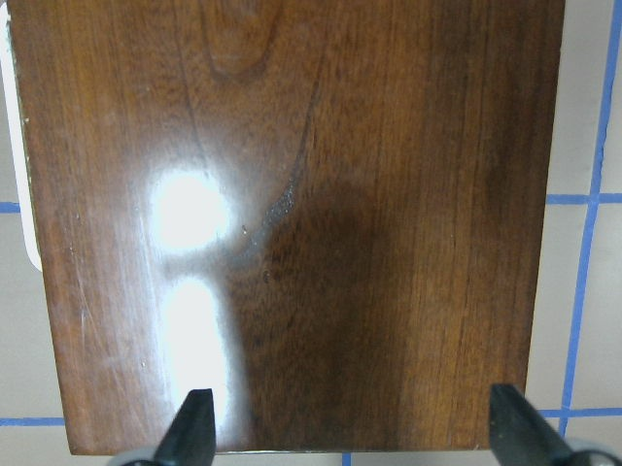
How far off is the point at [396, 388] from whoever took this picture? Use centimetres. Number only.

25.1

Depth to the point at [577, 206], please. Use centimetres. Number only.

44.9

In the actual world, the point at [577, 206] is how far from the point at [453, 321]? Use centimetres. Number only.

28.9

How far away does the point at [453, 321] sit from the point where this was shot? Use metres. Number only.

0.243

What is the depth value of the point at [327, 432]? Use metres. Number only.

0.257

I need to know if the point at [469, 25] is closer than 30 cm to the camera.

yes

